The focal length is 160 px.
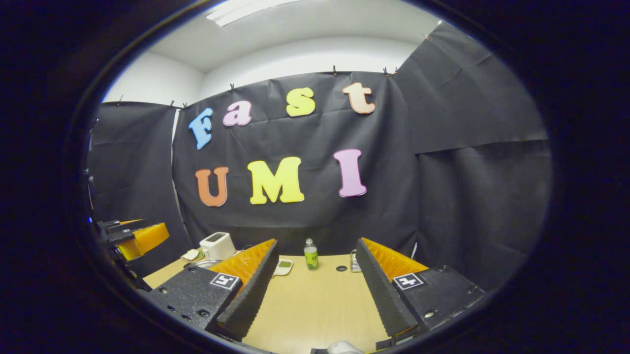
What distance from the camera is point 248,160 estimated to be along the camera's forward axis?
99.3 centimetres

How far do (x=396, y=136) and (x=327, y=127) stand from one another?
0.464 metres

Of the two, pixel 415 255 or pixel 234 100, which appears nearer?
pixel 415 255

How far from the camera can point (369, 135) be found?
91.1 centimetres

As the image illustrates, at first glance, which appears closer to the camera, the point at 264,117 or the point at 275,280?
the point at 275,280

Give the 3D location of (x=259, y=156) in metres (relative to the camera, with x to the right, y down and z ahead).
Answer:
(-0.384, -0.190, 1.001)

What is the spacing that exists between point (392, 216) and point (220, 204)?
1164 millimetres

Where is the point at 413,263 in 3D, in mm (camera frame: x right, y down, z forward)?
(69, 66, 81)

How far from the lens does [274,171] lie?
0.986m

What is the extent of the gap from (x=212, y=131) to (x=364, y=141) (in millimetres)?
1092

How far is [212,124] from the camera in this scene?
3.111 feet

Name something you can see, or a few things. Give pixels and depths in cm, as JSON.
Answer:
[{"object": "bottle", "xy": [310, 255], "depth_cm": 67.0}]

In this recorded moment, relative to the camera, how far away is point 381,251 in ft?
0.361

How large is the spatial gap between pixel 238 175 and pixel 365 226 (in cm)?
91.5

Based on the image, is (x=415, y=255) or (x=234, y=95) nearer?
(x=415, y=255)

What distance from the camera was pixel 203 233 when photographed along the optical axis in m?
0.923

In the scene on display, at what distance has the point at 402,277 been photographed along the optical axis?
6.3 cm

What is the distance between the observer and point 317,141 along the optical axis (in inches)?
38.13
